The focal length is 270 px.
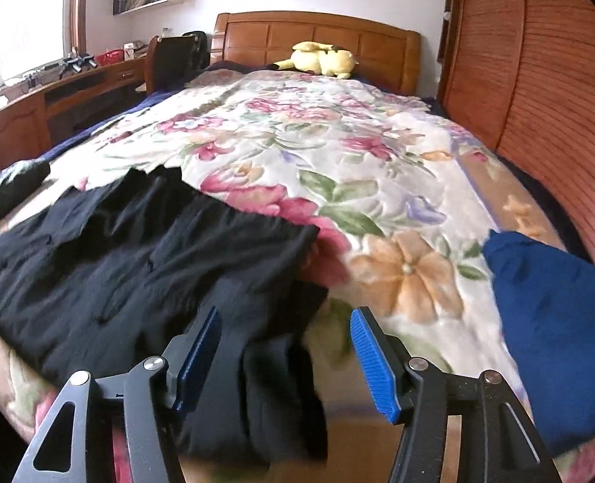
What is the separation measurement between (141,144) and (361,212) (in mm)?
551

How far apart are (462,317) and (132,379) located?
1.000 feet

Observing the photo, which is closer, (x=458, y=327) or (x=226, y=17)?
(x=458, y=327)

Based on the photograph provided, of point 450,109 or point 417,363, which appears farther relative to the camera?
point 450,109

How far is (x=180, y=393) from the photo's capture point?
0.063 meters

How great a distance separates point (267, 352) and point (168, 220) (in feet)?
0.731

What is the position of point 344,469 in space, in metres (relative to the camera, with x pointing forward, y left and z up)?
(0.147, -0.038, -0.173)

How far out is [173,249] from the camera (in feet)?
0.923

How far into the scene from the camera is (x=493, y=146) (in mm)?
773

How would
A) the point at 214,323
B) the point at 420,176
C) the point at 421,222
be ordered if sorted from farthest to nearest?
the point at 420,176 > the point at 421,222 > the point at 214,323

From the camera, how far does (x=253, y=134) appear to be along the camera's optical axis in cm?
61.2

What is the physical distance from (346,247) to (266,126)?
49.3cm

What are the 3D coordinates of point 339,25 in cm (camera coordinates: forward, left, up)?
(131.1, -29.0, 139.0)

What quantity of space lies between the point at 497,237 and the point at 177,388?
42.1cm

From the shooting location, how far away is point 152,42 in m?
0.869

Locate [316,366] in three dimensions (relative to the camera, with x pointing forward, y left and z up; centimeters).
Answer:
(21.5, -1.7, -10.8)

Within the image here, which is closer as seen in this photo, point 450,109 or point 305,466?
point 305,466

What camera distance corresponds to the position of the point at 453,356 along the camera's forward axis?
0.213 meters

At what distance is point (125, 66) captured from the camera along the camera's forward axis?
117.2cm

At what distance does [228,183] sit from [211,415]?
357 mm

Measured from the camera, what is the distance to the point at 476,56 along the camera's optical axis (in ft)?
2.697

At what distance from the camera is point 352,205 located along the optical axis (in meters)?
0.401

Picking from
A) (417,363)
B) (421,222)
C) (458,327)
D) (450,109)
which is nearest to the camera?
(417,363)
